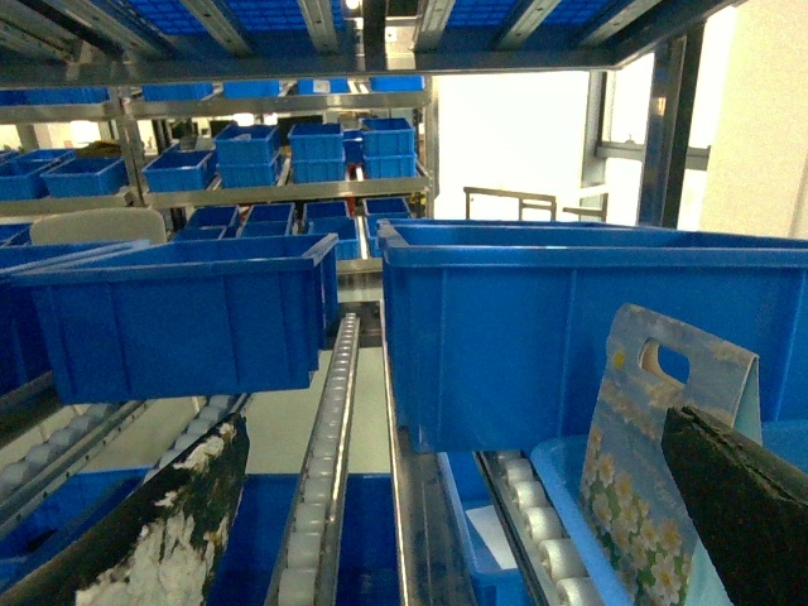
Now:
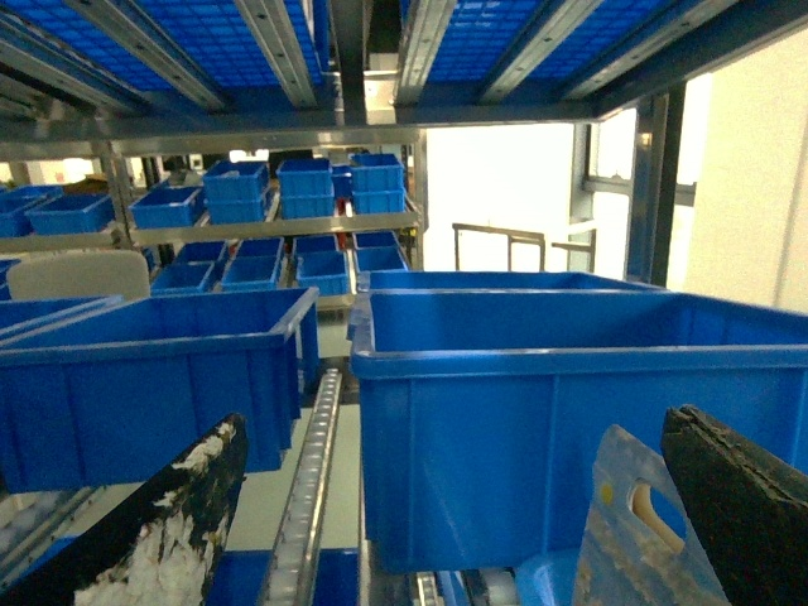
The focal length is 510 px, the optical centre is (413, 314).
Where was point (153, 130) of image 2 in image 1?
[180, 74]
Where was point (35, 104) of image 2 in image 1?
[66, 47]
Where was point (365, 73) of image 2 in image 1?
[386, 18]
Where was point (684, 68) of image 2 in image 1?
[705, 5]
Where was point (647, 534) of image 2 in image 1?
[654, 383]
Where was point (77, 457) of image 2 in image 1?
[122, 372]
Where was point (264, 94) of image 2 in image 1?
[287, 38]
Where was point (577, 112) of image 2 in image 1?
[595, 59]
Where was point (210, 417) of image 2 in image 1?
[244, 335]
